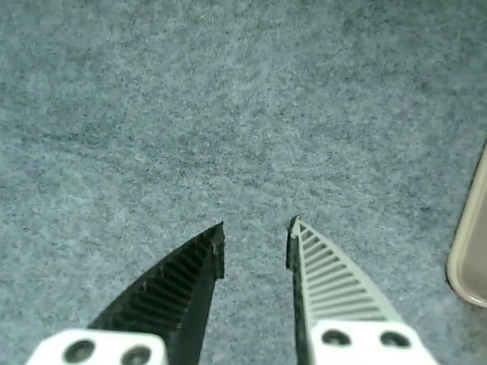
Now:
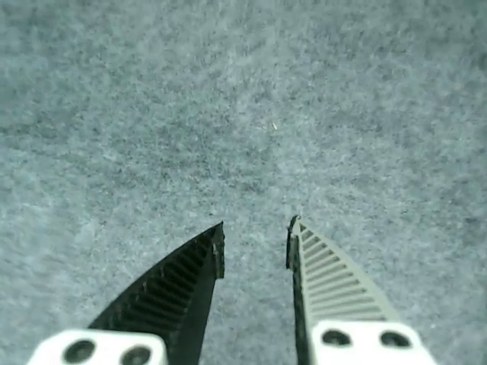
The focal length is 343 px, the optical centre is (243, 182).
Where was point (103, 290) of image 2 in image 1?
[129, 268]
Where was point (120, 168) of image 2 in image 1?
[148, 167]
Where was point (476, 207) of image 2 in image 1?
[428, 199]
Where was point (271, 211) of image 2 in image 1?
[266, 202]
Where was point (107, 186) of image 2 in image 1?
[136, 182]
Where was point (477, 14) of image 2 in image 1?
[417, 55]
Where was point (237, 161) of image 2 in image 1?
[239, 162]
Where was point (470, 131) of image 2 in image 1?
[418, 138]
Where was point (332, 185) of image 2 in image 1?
[314, 181]
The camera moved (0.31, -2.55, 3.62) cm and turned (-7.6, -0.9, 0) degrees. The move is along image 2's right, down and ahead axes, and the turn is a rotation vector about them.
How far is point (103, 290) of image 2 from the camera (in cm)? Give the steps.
Same point in image 1: (129, 268)
Lens distortion: small
Corrected for the turn = (129, 268) rotated by (7.6, 0.9, 0) degrees = (138, 221)
Shift in y = 221 - 290 = -69 px
Pixels from centre = 221 - 182 = 39 px
Depth = (focal length * move down - pixels from centre * move ahead) / shift = (343 * (-2.55) - 39 * 3.62) / (-69) = (-874.65 - 141.18) / (-69) = -1015.83 / (-69) = 14.7 cm
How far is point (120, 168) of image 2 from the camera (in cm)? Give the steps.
Same point in image 1: (148, 167)
Lens distortion: small
Corrected for the turn = (148, 167) rotated by (7.6, 0.9, 0) degrees = (152, 121)
Shift in y = 121 - 168 = -47 px
Pixels from centre = 121 - 182 = -61 px
Depth = (focal length * move down - pixels from centre * move ahead) / shift = (343 * (-2.55) - (-61) * 3.62) / (-47) = (-874.65 - (-220.82)) / (-47) = -653.83 / (-47) = 13.9 cm
